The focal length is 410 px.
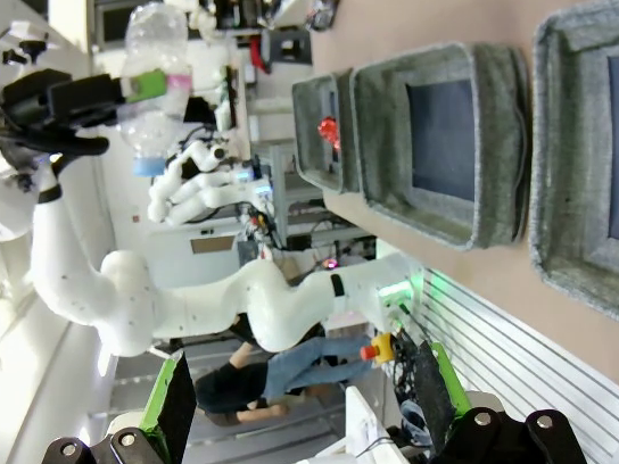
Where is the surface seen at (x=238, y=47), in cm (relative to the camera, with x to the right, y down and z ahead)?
(-110.7, -296.6, 615.7)

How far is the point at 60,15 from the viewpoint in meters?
4.67

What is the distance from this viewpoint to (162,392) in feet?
0.37

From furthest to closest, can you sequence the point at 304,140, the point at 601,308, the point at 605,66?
the point at 304,140
the point at 605,66
the point at 601,308

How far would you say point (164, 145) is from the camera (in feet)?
1.21

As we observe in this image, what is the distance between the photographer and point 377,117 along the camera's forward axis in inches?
25.03

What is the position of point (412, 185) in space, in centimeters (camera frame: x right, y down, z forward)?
(16.2, -7.3, 64.3)

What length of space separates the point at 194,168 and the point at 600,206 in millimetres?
2406

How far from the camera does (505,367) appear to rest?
0.67m

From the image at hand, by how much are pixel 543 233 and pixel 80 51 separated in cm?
624.5

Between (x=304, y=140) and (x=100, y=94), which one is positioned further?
(x=304, y=140)

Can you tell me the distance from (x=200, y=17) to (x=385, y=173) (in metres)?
5.40

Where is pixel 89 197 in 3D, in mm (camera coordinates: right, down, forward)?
(-2884, -483, 4945)

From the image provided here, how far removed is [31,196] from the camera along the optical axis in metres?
0.42

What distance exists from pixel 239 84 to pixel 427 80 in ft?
6.06

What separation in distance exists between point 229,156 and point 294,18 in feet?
3.00

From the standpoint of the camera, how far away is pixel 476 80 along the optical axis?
36.1cm

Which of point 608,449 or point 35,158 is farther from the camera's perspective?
point 608,449

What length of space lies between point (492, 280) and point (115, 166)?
239.98 inches

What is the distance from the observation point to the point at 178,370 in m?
0.12

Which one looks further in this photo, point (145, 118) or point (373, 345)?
point (373, 345)

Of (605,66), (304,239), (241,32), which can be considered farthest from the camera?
(241,32)

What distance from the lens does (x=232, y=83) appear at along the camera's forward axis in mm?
2312
